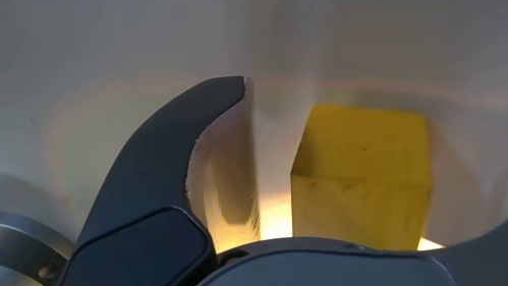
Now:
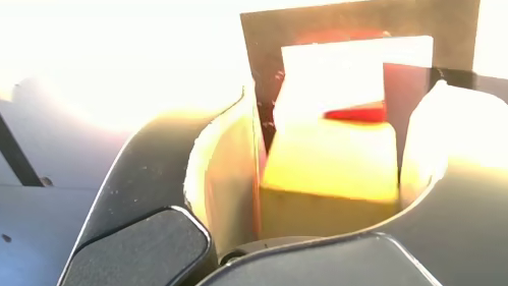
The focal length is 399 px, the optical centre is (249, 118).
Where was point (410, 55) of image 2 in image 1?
out of view
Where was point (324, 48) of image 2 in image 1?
out of view
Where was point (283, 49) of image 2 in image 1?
out of view
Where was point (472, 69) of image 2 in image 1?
out of view
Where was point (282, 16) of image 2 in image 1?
out of view
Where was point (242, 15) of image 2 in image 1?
out of view
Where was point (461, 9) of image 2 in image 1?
out of view
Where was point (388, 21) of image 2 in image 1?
out of view
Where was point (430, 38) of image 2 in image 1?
out of view
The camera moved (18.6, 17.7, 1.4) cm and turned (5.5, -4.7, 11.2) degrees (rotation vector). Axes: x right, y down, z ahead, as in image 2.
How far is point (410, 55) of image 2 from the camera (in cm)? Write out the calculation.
In image 1: out of view, so can't triangulate
Depth ≈ 16.6 cm
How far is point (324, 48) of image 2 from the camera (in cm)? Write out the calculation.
In image 1: out of view, so can't triangulate
Depth ≈ 17.4 cm
